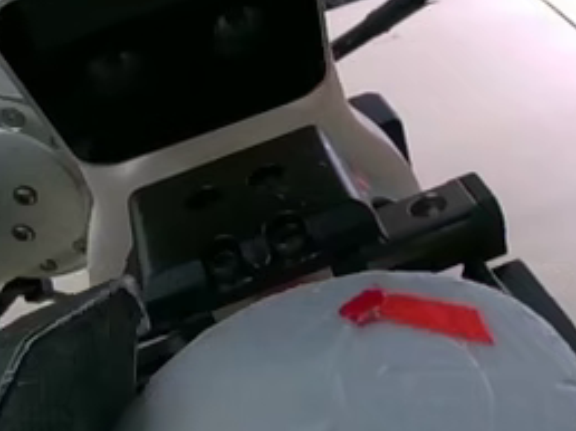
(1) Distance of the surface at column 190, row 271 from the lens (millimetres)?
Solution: 133 mm
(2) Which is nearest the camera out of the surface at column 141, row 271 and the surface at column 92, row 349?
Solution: the surface at column 92, row 349
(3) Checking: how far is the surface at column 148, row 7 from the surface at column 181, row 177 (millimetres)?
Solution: 44 mm
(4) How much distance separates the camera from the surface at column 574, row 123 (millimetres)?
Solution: 451 mm
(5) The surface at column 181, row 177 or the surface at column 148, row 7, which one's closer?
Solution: the surface at column 148, row 7
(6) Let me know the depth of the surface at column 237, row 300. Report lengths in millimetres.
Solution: 128 mm
